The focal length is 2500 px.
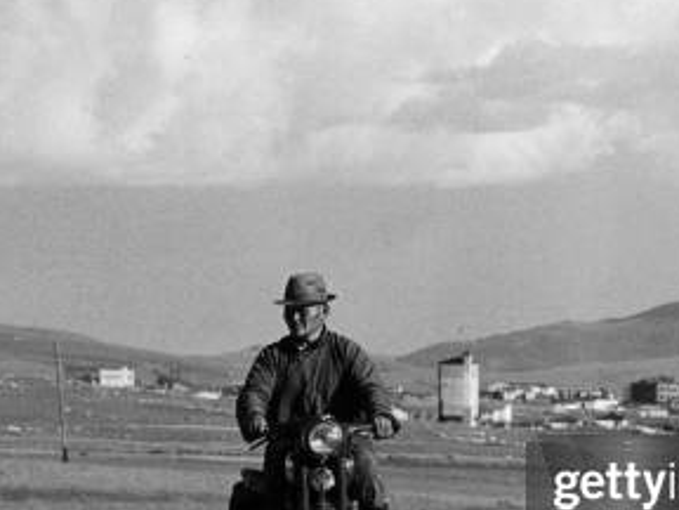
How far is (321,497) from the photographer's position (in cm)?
2045

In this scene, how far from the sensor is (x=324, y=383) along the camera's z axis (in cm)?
2059

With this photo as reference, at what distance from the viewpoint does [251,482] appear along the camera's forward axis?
21205mm

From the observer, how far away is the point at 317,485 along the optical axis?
20443mm

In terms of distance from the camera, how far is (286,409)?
2059 cm

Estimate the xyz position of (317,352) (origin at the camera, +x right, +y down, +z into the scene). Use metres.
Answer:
(-0.19, 0.81, 20.67)

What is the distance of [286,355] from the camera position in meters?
20.7

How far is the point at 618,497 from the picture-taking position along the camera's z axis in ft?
215

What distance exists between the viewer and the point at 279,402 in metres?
20.6

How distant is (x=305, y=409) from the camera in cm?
2059
